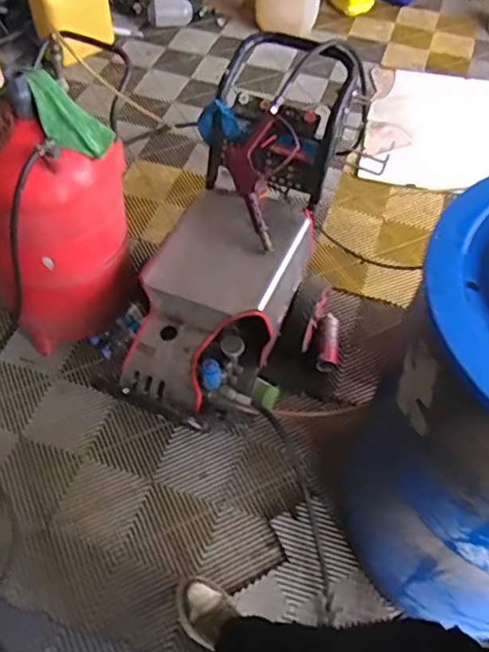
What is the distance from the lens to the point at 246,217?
157.4cm

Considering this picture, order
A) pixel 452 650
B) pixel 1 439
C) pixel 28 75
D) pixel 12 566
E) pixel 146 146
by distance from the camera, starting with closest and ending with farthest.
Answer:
pixel 452 650
pixel 28 75
pixel 12 566
pixel 1 439
pixel 146 146

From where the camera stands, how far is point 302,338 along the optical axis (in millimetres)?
1764

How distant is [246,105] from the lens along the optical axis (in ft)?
5.05

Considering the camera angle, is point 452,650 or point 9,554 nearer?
point 452,650

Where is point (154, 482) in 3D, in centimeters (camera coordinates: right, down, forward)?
(-24.7, 42.9, 160.7)

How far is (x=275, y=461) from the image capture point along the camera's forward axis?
5.388ft

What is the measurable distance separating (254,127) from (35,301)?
2.385 ft

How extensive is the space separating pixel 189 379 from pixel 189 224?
16.88 inches

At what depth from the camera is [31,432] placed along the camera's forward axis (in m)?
1.69

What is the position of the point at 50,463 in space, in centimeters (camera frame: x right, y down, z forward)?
(-53.6, 37.8, 162.4)

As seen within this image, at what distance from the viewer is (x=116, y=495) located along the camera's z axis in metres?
1.59

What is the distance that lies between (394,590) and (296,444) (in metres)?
0.45

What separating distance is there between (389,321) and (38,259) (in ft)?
3.69

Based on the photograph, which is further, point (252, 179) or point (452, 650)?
point (252, 179)

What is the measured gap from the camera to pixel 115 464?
5.385ft

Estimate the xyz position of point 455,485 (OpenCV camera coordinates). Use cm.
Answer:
(31.5, 23.8, 87.4)

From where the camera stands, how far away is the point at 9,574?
1.45m

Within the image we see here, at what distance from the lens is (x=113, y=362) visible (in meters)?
1.85

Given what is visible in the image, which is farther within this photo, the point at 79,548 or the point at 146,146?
the point at 146,146

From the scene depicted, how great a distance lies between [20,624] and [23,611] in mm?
29

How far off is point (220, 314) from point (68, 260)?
0.42m

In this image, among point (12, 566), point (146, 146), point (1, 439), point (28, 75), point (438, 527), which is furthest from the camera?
point (146, 146)
